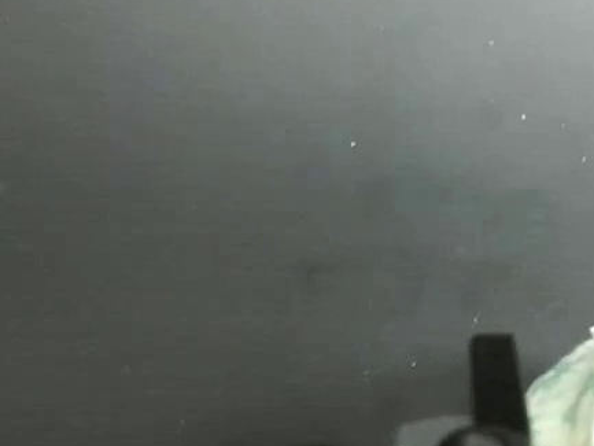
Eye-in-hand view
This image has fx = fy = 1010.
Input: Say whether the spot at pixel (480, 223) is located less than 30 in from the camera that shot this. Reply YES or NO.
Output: YES
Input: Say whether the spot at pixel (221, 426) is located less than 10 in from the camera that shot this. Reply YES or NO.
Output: NO
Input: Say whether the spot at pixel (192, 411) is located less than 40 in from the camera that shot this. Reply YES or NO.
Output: YES
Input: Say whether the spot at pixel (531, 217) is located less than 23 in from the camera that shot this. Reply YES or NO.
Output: YES
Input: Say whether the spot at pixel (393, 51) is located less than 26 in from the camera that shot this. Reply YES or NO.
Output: YES
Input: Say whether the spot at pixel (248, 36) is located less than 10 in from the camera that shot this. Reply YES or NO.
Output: NO
